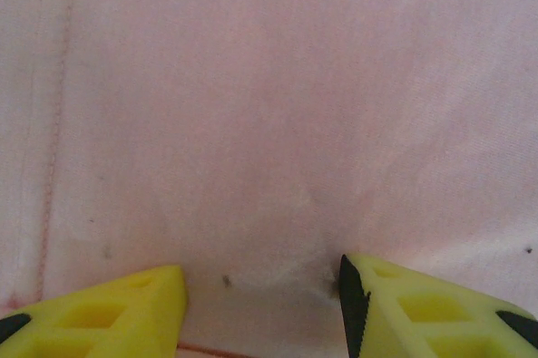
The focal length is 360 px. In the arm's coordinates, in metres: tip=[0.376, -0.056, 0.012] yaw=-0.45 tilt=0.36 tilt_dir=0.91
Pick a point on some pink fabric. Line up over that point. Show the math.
Pink fabric: at (248, 103)
Going straight down, the gripper lands at: (259, 271)
Gap right in the picture ≈ -0.001 m
Gap up in the picture ≈ 0.044 m
Picture right, in the arm's axes = (cos(yaw), sin(yaw)) = (cos(-0.45), sin(-0.45)) = (0.900, -0.435)
Picture up, in the arm's axes = (-sin(yaw), cos(yaw)) = (0.435, 0.900)
Move = gap right · picture right + gap up · picture up = -0.001 · (0.900, -0.435) + 0.044 · (0.435, 0.900) = (0.018, 0.040) m
New position = tip + move = (0.376, -0.056) + (0.018, 0.040) = (0.394, -0.016) m
Length of the move = √(0.018² + 0.040²) = 0.044 m
Lined up before moving (within 0.02 m)? 0.044 ≥ 0.02, so no
